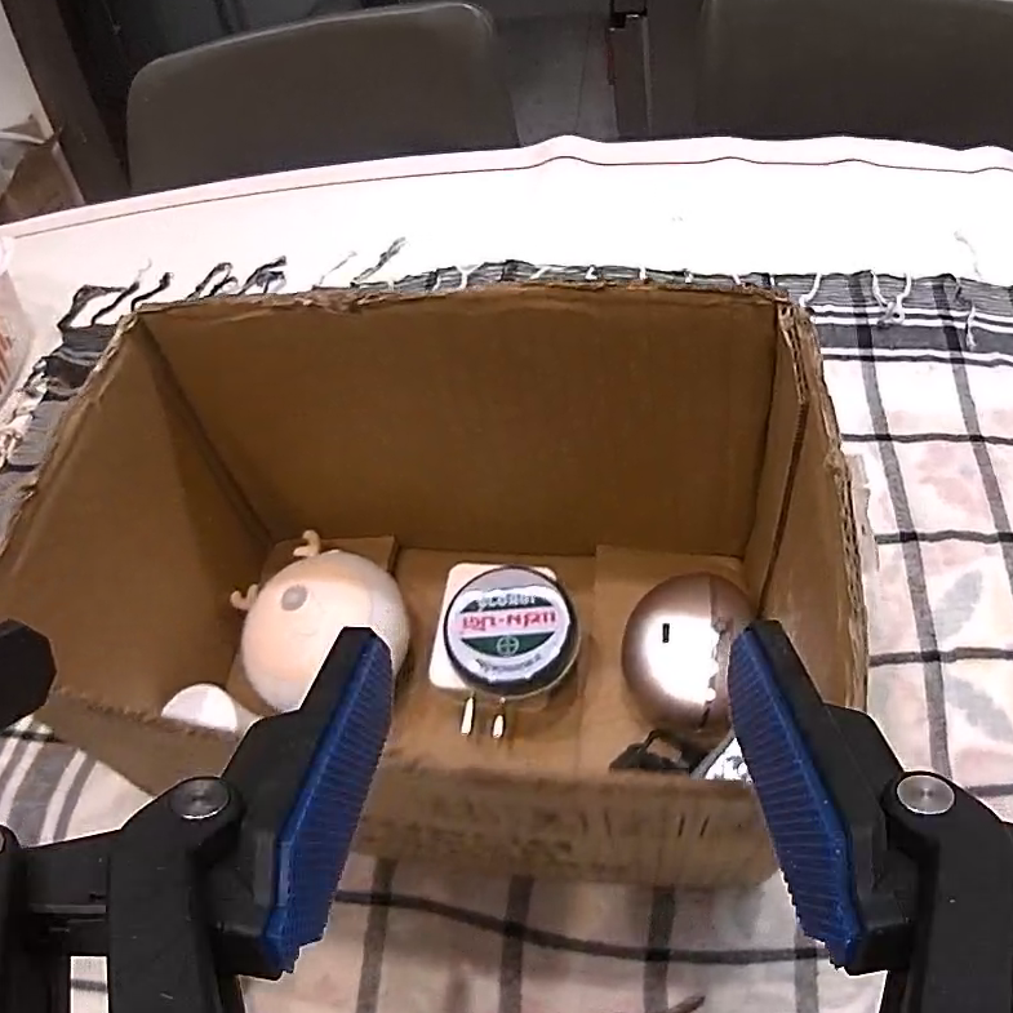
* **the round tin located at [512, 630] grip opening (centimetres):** 5
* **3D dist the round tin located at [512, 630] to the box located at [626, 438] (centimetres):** 8
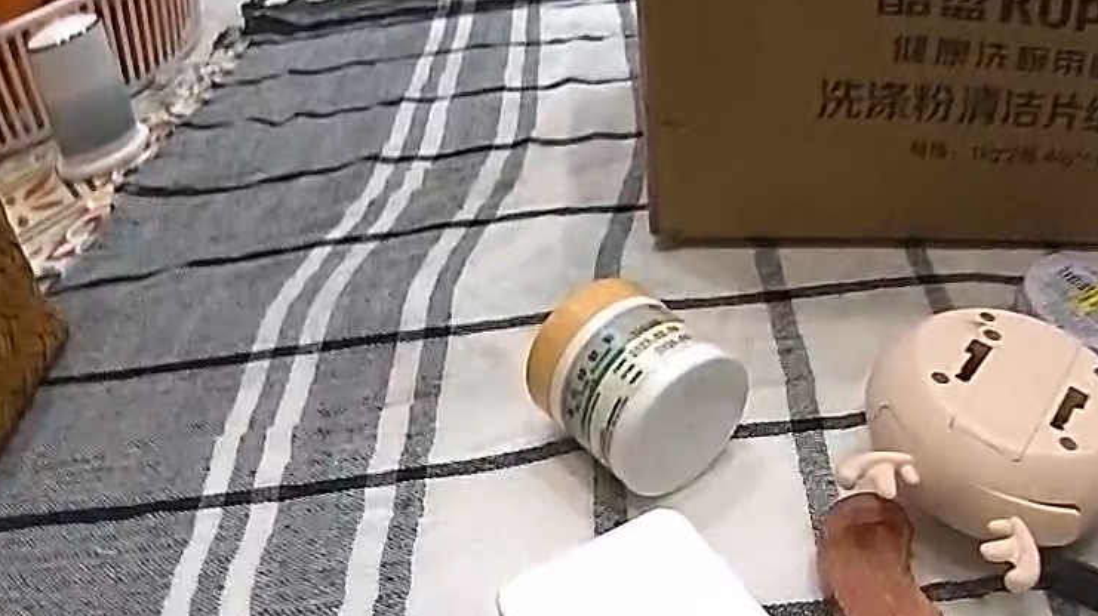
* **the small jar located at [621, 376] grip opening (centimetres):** 4
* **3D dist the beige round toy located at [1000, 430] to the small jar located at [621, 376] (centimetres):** 8
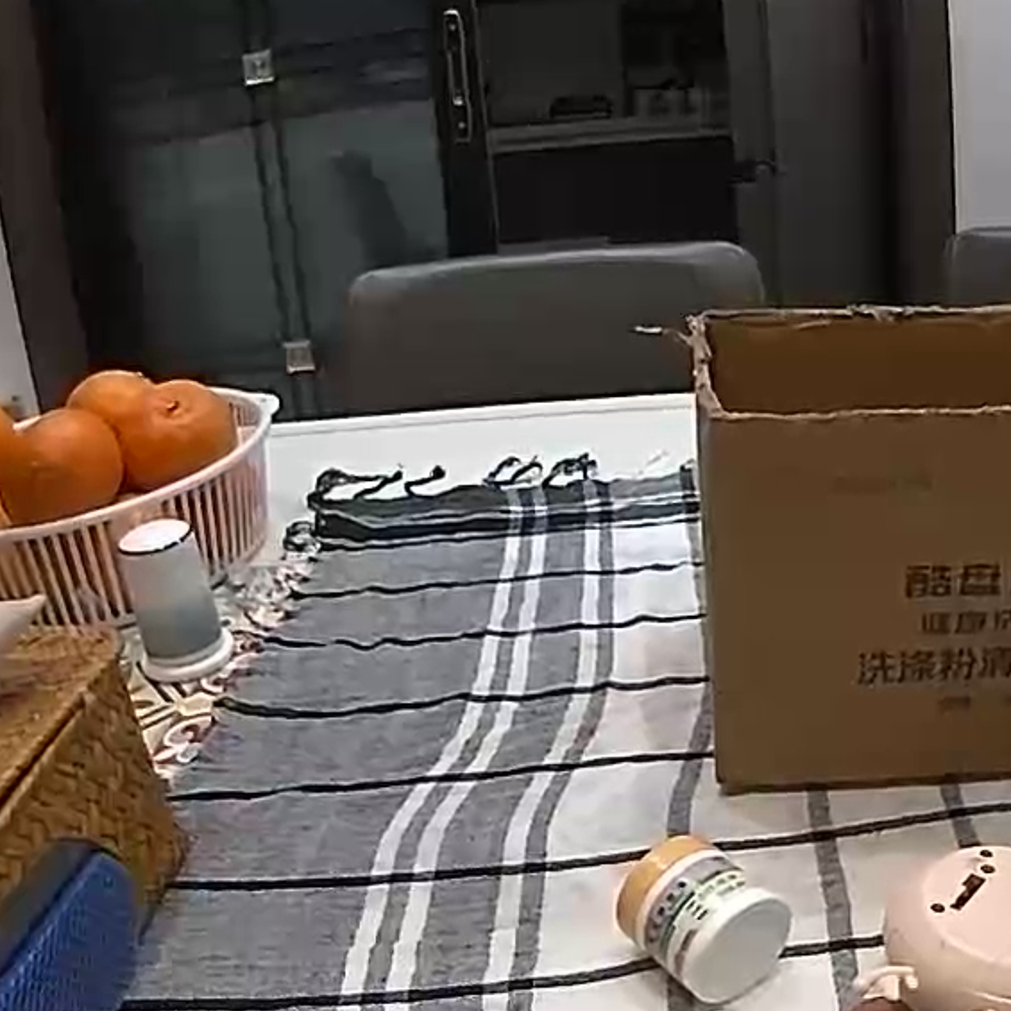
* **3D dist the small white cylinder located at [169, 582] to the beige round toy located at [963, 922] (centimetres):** 39
